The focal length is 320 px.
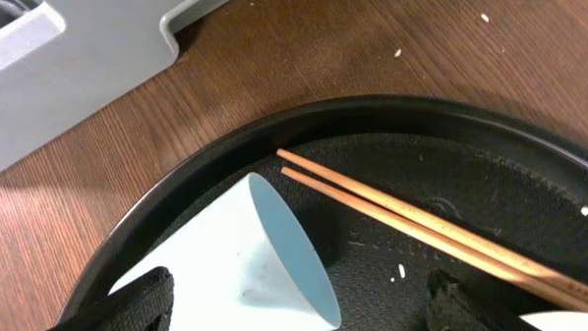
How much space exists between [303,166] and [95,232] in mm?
135

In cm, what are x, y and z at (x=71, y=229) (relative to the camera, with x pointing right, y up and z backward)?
(-13.9, -4.0, -19.9)

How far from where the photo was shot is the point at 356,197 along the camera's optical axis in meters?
0.183

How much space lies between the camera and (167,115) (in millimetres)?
210

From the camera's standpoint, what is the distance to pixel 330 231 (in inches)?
7.14

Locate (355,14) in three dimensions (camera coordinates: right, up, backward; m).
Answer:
(0.042, 0.102, -0.215)

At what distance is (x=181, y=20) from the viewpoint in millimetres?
209

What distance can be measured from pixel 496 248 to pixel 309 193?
0.344 ft

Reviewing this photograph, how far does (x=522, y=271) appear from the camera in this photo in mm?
166

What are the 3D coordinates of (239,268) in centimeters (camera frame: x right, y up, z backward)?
(-1.9, -3.5, -10.9)

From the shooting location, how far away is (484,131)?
17.8 centimetres

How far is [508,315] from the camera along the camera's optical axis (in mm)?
65

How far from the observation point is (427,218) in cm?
17.4

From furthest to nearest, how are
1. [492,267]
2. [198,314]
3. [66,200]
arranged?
1. [66,200]
2. [492,267]
3. [198,314]

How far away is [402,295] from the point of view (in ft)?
0.560

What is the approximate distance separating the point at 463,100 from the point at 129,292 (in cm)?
20.0

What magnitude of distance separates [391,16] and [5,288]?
0.299m

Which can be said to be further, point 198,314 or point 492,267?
point 492,267

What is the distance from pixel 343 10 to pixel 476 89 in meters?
0.101

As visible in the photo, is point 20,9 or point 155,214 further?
point 20,9

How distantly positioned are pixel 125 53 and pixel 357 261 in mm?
181

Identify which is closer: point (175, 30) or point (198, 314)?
point (198, 314)

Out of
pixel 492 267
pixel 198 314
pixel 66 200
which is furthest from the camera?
pixel 66 200
